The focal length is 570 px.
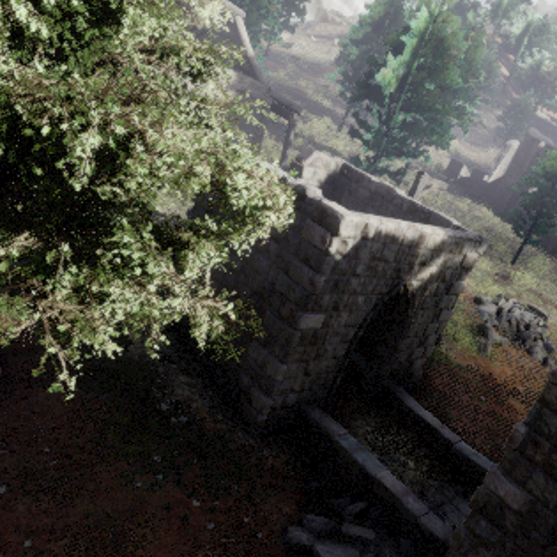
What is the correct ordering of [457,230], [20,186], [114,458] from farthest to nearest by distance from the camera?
[457,230] → [114,458] → [20,186]

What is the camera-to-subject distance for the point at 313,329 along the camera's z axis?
464 inches

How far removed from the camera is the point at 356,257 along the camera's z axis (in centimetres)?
1146

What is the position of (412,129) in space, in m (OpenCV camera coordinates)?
(6.51, -7.08, 26.43)

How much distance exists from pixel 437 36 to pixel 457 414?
1807 centimetres

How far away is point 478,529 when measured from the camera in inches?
328

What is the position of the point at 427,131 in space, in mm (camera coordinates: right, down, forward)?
(7076, -6906, 25960)

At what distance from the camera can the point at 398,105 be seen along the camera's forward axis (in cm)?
2671

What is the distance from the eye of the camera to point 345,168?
58.6 feet

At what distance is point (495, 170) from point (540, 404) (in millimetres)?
46476

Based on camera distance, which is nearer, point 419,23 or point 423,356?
point 423,356

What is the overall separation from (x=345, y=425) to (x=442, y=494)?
284 cm

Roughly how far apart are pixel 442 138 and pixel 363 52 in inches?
799

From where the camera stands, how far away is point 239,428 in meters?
12.4

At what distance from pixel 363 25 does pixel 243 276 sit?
34.9 metres

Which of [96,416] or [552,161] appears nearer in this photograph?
[96,416]

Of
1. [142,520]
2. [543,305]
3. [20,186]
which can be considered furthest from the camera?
[543,305]

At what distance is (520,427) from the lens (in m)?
7.81

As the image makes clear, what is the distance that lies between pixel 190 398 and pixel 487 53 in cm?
5155

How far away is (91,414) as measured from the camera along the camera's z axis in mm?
11153

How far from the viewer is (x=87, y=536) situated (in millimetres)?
8939

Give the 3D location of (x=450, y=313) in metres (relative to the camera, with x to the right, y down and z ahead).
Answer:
(4.83, 0.97, 15.18)
